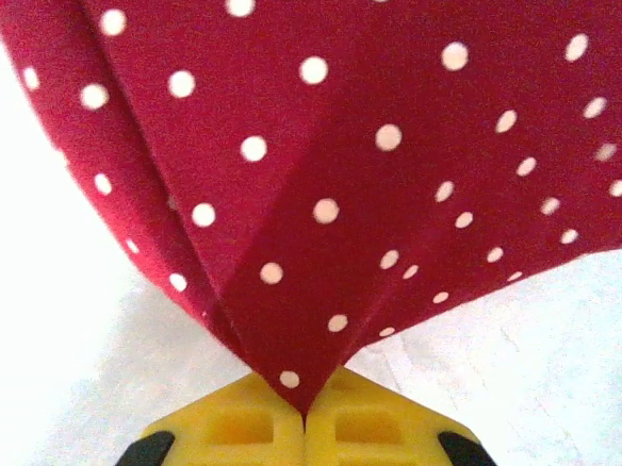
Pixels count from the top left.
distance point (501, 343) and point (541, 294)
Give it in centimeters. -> 2.2 centimeters
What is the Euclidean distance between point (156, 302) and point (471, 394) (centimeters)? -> 11.2 centimeters
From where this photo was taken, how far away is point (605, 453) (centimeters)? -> 17.4 centimeters
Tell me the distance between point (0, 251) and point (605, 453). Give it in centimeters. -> 22.7 centimeters
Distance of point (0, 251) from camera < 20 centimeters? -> yes
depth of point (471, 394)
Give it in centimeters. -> 15.0 centimeters
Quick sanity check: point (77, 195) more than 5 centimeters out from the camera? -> yes
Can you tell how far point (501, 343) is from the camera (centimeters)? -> 14.8 centimeters
